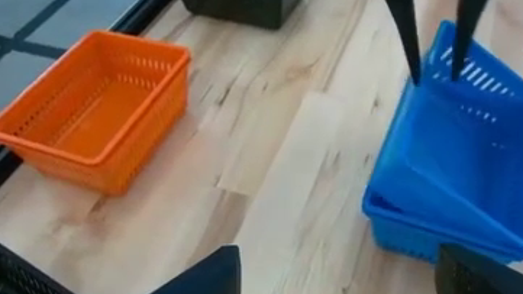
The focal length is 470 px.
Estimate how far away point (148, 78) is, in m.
0.474
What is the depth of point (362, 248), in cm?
37.4
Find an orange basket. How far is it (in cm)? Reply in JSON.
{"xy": [84, 123], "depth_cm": 46.2}
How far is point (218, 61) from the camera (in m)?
0.531
